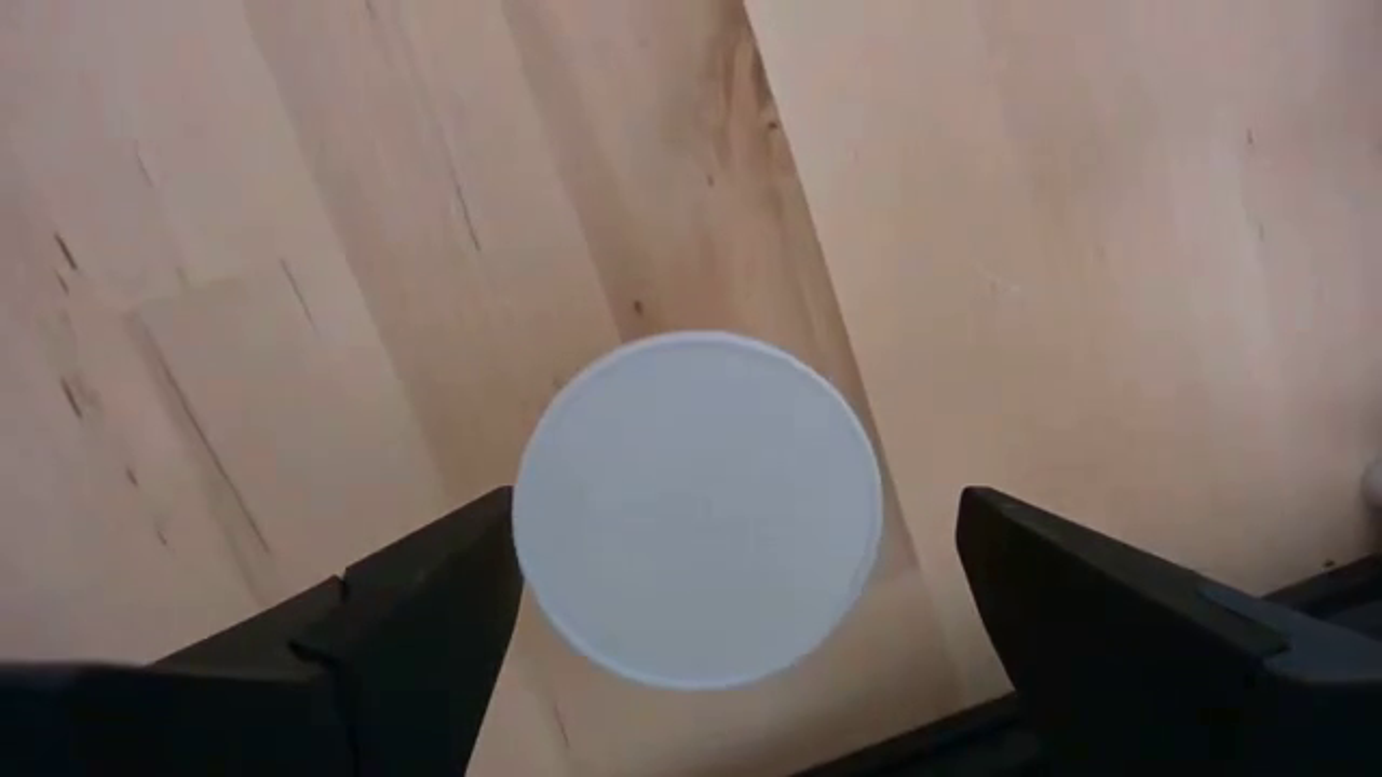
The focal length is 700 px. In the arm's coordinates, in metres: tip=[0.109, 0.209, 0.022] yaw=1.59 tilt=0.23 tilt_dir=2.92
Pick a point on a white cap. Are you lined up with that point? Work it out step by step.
White cap: pixel (696, 508)
Spot straight below the gripper: (751, 511)
Error right in the image ≈ -0.011 m
Error up in the image ≈ 0.008 m
Image right, in the arm's axes = (cos(yaw), sin(yaw)) = (cos(1.59), sin(1.59)) = (-0.019, 1.000)
Image up, in the arm's axes = (-sin(yaw), cos(yaw)) = (-1.000, -0.019)
Move = error right · image right + error up · image up = -0.011 · (-0.019, 1.000) + 0.008 · (-1.000, -0.019) = (-0.008, -0.011) m
New position = tip + move = (0.109, 0.209) + (-0.008, -0.011) = (0.101, 0.198) m
Length of the move = √((-0.008)² + (-0.011)²) = 0.014 m
Lined up (within 0.02 m)? 0.014 < 0.02, so yes
